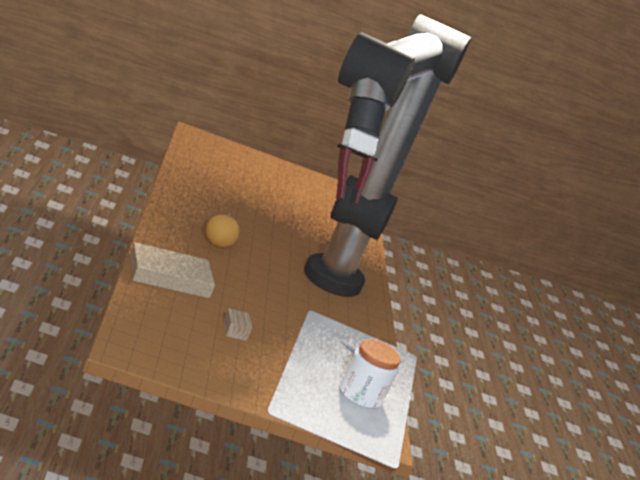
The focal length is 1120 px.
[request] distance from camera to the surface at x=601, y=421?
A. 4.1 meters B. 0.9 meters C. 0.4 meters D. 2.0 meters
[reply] A
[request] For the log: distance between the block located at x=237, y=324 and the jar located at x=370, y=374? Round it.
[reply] 0.3 meters
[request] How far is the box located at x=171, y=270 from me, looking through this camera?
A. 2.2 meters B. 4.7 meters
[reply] A
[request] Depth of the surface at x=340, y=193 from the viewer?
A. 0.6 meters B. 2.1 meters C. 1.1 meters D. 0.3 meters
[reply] B
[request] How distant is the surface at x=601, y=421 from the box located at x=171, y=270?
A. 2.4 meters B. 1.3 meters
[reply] A
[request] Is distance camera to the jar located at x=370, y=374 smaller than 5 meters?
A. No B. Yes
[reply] B
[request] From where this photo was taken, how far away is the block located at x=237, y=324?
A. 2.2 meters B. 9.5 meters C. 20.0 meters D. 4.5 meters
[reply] A
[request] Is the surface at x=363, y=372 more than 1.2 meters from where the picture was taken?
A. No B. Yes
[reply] B
